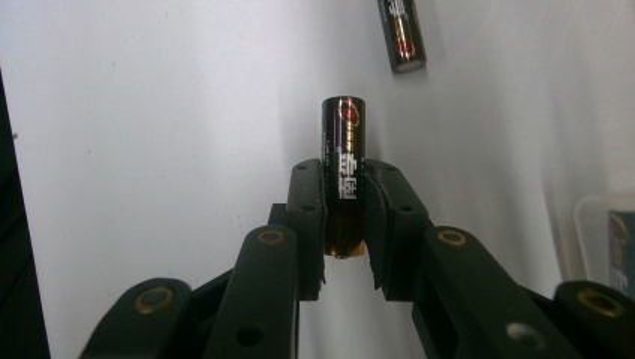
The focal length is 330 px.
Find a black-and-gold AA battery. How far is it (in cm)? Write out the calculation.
Position in the image: (345, 108)
Endpoints: (343, 96), (343, 258)
Apparent size = 258 - 96 = 162 px
Physical size ≈ 4.7 cm
Depth = focal length · physical size / apparent size = 330 · 4.7 / 162 = 9.6 cm
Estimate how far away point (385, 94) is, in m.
0.136
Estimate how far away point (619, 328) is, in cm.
5.1
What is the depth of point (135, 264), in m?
0.131
